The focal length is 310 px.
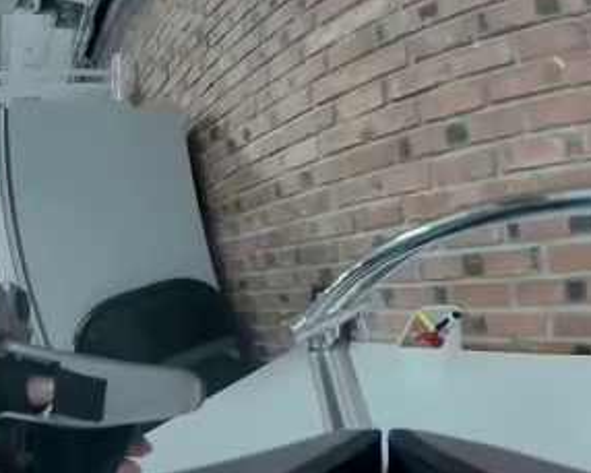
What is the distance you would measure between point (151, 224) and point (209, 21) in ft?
2.159

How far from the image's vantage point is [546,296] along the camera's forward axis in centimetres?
39.8

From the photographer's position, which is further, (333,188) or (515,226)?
(333,188)

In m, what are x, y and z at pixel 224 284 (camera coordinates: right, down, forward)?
(-0.251, 0.162, 1.106)

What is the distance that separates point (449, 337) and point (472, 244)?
0.171m

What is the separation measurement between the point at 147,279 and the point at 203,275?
0.556 feet

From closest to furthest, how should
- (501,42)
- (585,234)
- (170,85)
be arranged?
(585,234), (501,42), (170,85)

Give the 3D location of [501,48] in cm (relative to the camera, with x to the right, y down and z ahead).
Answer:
(30.8, -32.0, 40.0)

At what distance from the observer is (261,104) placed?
81.9cm

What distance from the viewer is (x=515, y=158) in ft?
1.356

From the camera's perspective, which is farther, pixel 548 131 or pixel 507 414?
pixel 548 131

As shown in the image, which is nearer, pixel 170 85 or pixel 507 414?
pixel 507 414

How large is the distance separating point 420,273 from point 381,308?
0.132 metres

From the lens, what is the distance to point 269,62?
0.776m

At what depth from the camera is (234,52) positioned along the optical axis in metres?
0.872

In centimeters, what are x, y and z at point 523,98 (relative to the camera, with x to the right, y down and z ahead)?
(34.2, -23.4, 39.1)

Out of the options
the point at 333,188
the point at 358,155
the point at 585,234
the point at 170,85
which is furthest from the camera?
the point at 170,85

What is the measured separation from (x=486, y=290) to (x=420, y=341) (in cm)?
15.4

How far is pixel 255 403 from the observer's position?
54.7cm

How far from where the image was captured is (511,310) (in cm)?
44.4

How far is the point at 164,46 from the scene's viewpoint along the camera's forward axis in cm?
118.6

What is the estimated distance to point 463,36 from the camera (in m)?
0.441

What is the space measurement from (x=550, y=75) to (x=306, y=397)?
2.225 feet
